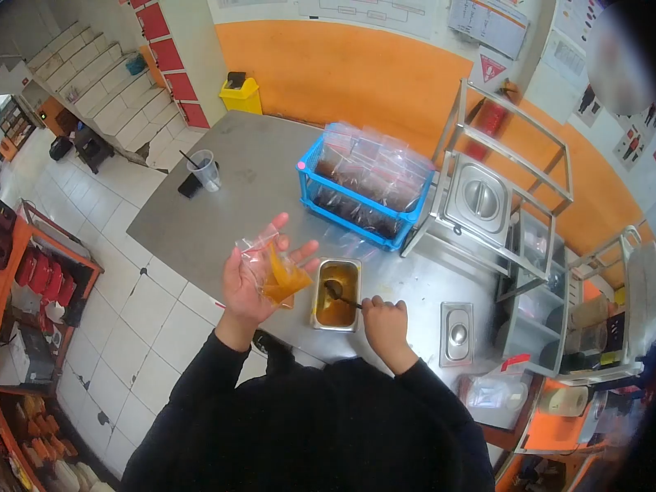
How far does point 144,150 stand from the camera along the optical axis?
68.17 inches

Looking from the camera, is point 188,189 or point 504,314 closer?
point 504,314

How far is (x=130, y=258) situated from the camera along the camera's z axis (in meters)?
1.487

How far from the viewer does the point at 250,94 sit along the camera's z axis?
1.724m

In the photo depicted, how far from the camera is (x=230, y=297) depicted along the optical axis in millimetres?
286

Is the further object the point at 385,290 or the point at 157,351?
the point at 157,351

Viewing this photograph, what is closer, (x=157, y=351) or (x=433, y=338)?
(x=433, y=338)

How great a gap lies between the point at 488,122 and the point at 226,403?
5.641 feet

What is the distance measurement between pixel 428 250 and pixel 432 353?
0.968ft

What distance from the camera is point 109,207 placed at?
5.460 ft

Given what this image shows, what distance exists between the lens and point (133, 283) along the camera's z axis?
4.578 feet

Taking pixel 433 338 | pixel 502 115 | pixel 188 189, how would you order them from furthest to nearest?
1. pixel 502 115
2. pixel 188 189
3. pixel 433 338

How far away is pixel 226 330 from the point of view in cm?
30.5

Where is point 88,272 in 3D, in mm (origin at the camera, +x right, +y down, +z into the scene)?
(-1812, 211, 1263)

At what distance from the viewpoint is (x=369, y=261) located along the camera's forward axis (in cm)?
69.4

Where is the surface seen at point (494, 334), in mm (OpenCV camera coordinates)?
(502, 255, 593)

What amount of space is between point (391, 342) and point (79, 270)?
2.116 meters

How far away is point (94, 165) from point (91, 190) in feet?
1.083

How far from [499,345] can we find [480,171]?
49.5 cm

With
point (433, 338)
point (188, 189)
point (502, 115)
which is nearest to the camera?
point (433, 338)

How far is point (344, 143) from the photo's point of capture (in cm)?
59.6

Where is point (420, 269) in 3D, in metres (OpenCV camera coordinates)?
(0.265, 0.066, 0.683)

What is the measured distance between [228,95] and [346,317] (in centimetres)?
194.2
